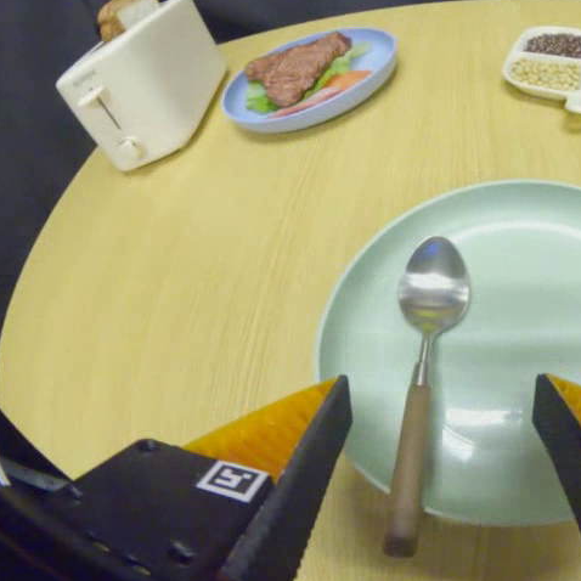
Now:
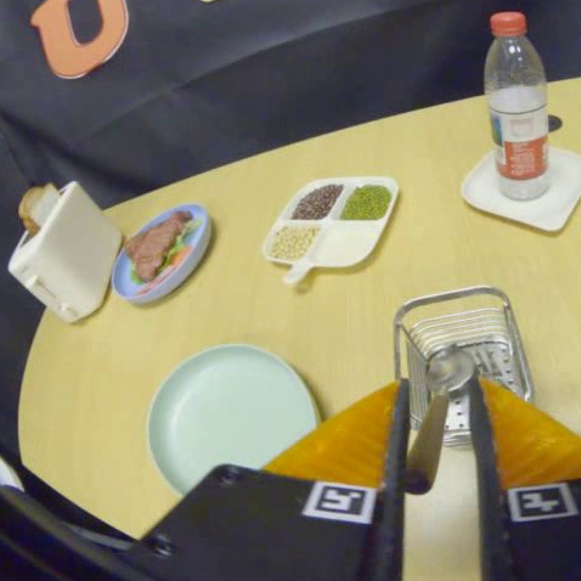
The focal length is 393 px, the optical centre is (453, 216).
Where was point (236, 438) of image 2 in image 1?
[523, 340]
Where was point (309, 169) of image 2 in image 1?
[514, 21]
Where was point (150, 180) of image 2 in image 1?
[261, 23]
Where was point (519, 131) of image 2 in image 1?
out of view
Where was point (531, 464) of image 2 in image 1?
on the gripper
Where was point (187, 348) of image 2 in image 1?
[376, 192]
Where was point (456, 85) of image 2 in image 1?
out of view
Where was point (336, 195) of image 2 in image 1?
out of view
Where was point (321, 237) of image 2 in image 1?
out of view
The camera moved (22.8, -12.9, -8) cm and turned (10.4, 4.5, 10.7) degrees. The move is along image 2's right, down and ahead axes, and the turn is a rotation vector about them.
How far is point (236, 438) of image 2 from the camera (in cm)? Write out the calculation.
Same point in image 1: (523, 340)
Lens distortion: too large to triangulate
Depth by eye ≈ 24.9 cm
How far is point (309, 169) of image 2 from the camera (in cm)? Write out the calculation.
Same point in image 1: (514, 21)
Lens distortion: too large to triangulate
Depth by eye ≈ 59.7 cm
